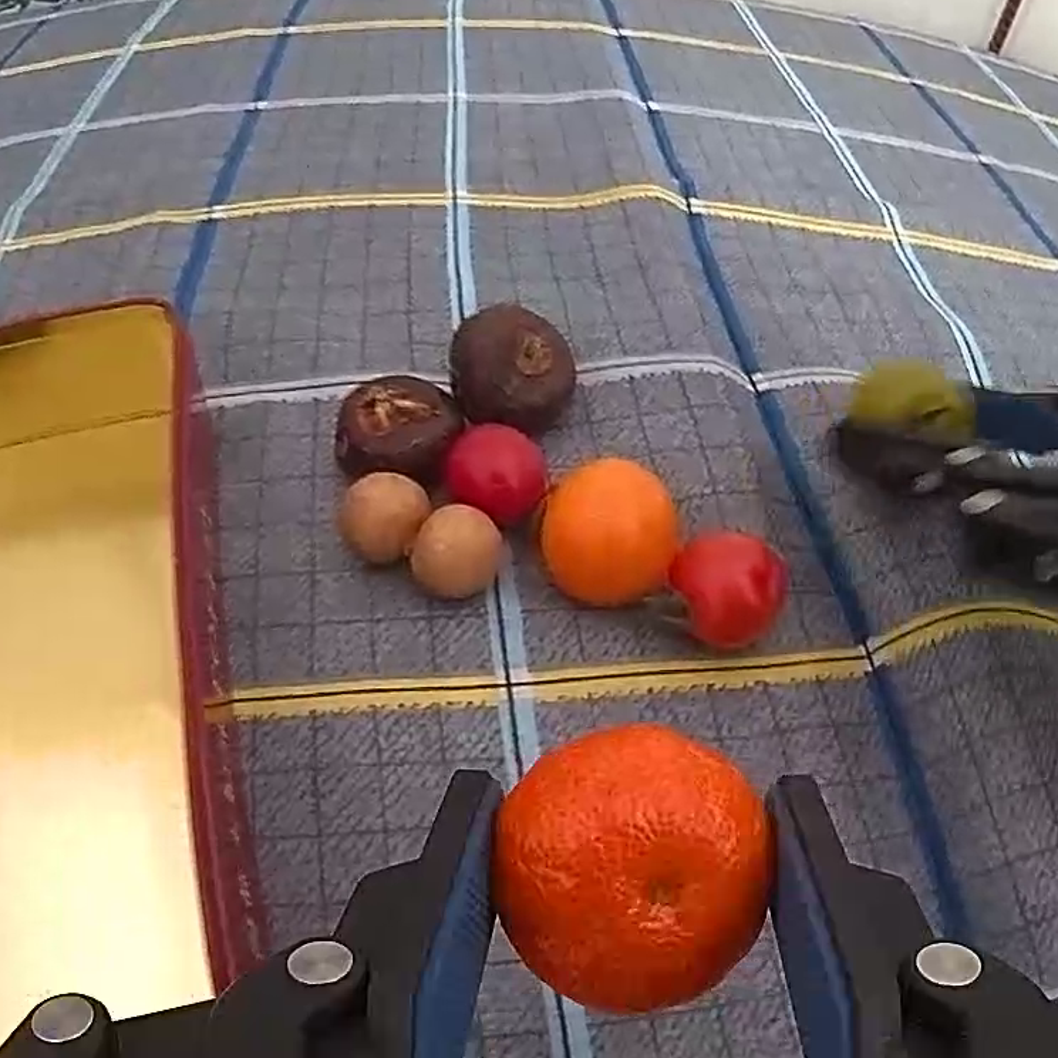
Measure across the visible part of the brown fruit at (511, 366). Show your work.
Actual size ~ 3.9 cm
Opposite edges: (450, 352), (575, 381)
Size in pixels = sqrt((575 - 450)**2 + (381 - 352)**2) = 128 px
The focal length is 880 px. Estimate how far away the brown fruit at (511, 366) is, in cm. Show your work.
Depth = focal length * actual size / size in pixels = 880 * 3.9 / 128 = 26.8 cm
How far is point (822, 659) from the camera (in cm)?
24.3
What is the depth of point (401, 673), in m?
0.219
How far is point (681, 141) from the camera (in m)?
0.398
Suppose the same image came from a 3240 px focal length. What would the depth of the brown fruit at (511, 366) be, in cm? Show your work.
Depth = focal length * actual size / size in pixels = 3240 * 3.9 / 128 = 98.7 cm
